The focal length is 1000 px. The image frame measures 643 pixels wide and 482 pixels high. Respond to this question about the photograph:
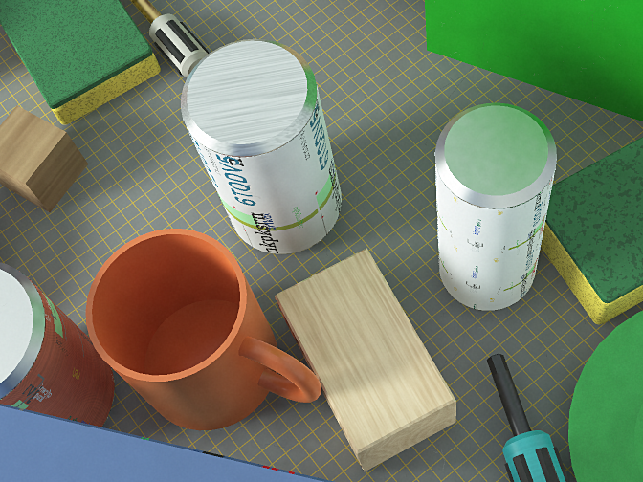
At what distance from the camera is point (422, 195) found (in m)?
0.577

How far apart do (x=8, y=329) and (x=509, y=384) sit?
0.803 feet

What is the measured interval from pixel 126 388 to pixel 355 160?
18.6 centimetres

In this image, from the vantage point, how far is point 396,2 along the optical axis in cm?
63.6

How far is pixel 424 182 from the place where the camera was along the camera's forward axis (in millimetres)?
580

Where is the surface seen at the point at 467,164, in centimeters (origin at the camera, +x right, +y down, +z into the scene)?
(6.3, -3.3, 43.1)

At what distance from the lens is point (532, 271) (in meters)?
0.516

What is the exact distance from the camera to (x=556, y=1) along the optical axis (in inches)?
20.52

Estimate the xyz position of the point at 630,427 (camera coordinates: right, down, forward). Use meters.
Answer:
(0.157, 0.095, 0.502)

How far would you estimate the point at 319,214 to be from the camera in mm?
543

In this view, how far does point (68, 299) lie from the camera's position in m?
0.576

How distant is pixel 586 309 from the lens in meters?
0.532

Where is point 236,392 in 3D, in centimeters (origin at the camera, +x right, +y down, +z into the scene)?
(-4.2, 7.6, 49.9)

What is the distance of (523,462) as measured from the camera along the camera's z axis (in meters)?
0.482

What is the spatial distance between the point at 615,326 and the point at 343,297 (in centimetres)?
14.9
